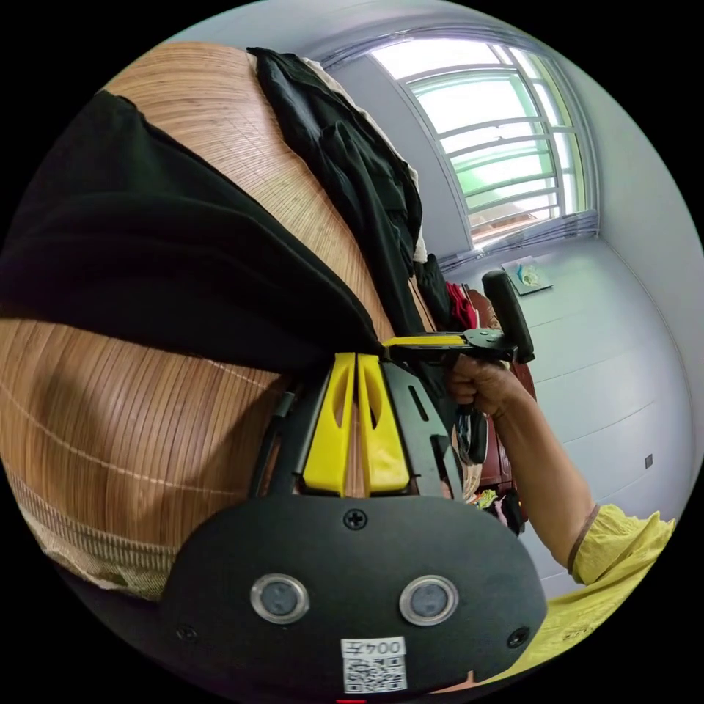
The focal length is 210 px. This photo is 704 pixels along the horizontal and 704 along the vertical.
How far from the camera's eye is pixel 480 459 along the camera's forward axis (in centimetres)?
131.0

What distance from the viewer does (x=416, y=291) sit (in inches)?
47.44

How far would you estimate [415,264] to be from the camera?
1.25m

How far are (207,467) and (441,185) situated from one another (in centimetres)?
347.9

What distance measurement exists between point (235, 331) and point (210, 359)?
3.1 cm

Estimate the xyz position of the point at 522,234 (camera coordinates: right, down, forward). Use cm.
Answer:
(297.0, -217.4, 250.2)

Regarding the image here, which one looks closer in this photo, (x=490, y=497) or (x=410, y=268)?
(x=410, y=268)

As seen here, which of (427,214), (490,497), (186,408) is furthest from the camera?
(427,214)

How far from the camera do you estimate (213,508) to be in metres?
0.11

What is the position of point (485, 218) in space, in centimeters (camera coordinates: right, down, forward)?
(241.1, -254.9, 281.9)

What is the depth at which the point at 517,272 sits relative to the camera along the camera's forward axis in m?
2.65

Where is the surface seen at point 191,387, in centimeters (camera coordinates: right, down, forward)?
(-12.4, 2.2, 12.8)

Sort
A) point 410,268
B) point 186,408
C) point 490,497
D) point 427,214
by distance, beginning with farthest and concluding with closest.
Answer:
point 427,214, point 490,497, point 410,268, point 186,408

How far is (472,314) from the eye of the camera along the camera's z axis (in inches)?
64.68

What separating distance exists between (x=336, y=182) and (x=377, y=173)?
1.168 feet

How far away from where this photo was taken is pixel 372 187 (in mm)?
534

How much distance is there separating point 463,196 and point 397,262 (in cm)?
306.5

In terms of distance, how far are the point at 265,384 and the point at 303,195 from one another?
16.38 inches

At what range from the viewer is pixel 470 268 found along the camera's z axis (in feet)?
10.43

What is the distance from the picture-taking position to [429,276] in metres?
1.41

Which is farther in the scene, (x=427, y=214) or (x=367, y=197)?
(x=427, y=214)

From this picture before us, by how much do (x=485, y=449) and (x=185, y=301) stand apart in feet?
6.30

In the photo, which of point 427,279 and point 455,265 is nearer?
point 427,279
